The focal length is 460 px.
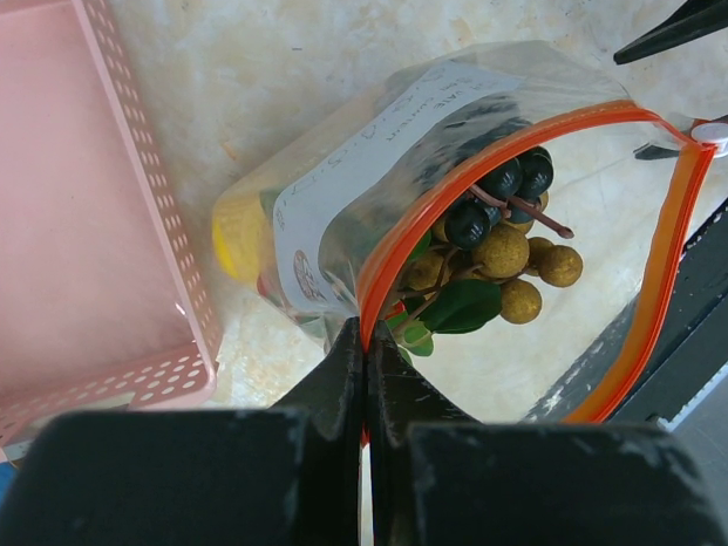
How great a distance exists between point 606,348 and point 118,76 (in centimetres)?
45.0

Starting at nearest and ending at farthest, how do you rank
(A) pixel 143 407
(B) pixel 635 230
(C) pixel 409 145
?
(C) pixel 409 145 → (A) pixel 143 407 → (B) pixel 635 230

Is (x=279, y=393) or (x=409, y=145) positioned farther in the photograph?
(x=279, y=393)

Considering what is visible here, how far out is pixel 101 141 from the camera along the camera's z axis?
1.105ft

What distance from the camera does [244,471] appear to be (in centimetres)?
3.2

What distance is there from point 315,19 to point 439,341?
27.7cm

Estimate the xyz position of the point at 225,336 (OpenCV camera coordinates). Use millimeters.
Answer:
(-115, 53, 381)

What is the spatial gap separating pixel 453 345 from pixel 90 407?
288 mm

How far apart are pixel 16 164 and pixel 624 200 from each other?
48.6 cm

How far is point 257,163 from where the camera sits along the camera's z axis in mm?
354

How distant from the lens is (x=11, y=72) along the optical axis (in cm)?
32.0

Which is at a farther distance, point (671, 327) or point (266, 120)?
point (671, 327)

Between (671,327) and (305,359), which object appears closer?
(305,359)

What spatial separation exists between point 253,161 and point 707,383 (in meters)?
0.47

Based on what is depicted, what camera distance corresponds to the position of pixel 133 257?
0.36m

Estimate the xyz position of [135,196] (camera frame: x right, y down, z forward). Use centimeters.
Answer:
(-17.4, -5.9, 34.8)

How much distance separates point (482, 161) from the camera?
0.14 meters

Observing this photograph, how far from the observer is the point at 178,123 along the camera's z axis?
13.47 inches

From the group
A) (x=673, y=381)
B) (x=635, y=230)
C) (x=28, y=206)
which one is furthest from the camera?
(x=673, y=381)

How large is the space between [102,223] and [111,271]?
38 mm

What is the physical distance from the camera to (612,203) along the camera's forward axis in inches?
15.54

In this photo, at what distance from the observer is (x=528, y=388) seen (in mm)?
425

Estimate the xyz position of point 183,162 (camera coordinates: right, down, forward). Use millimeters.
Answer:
(-138, -84, 348)
